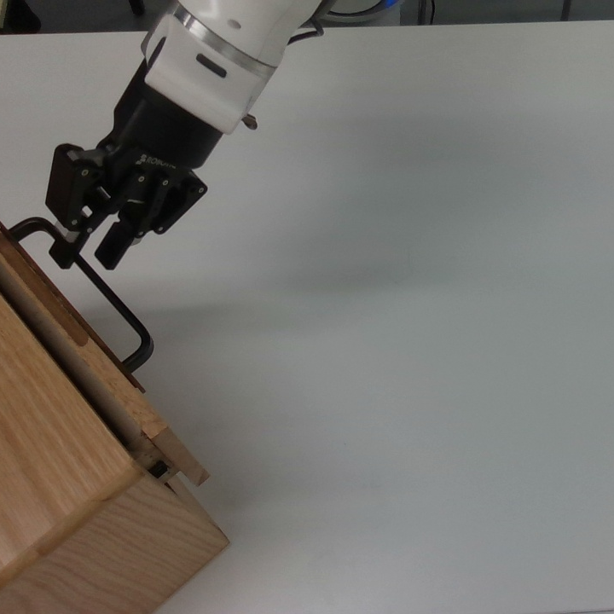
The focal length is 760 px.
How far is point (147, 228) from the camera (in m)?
0.638
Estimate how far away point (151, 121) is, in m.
0.547
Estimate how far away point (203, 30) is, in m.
0.515
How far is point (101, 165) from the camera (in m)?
0.559
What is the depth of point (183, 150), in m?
0.563
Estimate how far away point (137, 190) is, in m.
0.586
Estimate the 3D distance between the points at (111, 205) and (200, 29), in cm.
15.3
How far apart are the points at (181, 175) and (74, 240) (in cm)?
9.7
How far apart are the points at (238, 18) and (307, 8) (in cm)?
5.0
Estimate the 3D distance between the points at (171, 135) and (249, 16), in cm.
10.3
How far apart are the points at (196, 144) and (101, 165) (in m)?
0.070
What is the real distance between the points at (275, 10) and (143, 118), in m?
0.124
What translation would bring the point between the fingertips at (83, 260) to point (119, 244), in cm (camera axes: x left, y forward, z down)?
-2.7, 0.9, -1.4
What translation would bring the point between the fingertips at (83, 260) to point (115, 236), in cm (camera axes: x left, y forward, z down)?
-2.2, 1.1, -2.1
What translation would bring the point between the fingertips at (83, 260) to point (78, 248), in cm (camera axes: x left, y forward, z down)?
-1.0, -3.2, -0.7
